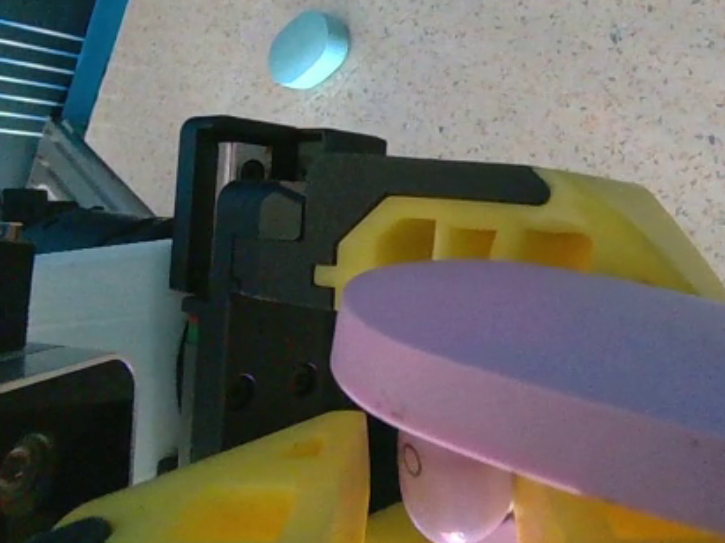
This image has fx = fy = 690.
Using only one horizontal arrow key, which one, right or left, walks a crosshair from the pale purple earbud at (463, 499) onto the lid?
Answer:
Right.
A helper must lay a rope straight from the camera to one object. Which requires the shortest rope, the pale purple earbud at (463, 499) or the lid?
Answer:
The lid.
A graduated filter darkens the photo progressively toward its bottom edge. Which of the pale purple earbud at (463, 499) or the lid gets darkened more?
Answer:
The pale purple earbud.
If one person said the pale purple earbud at (463, 499) is left of the lid and another said the lid is left of the pale purple earbud at (463, 499), which claim would be wrong, the first claim or the second claim?
Answer:
The second claim.
If a grayscale depth render shows close things white and distant things black, which would be blacker, the lid or the pale purple earbud at (463, 499)?
Answer:
The pale purple earbud.
If the image is revealed gradually from the bottom up, which of the lid or the pale purple earbud at (463, 499) appears last?
Answer:
The lid.
